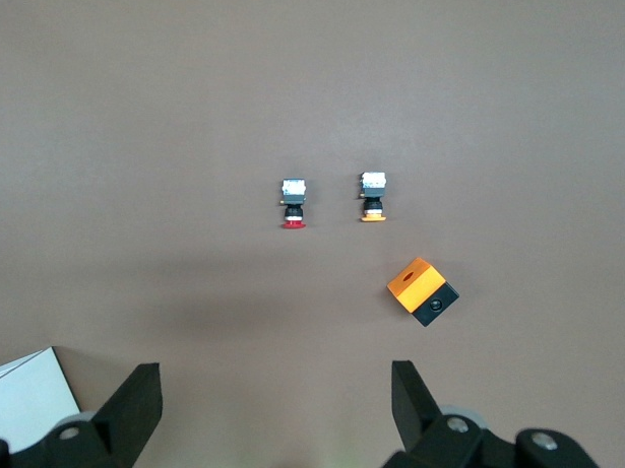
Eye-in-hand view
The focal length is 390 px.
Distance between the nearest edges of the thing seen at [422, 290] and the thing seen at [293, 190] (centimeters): 16.2
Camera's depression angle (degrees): 82
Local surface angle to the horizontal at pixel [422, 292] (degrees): 5
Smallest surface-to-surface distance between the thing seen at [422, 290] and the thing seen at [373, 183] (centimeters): 7.9
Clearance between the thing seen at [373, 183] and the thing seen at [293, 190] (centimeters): 8.7
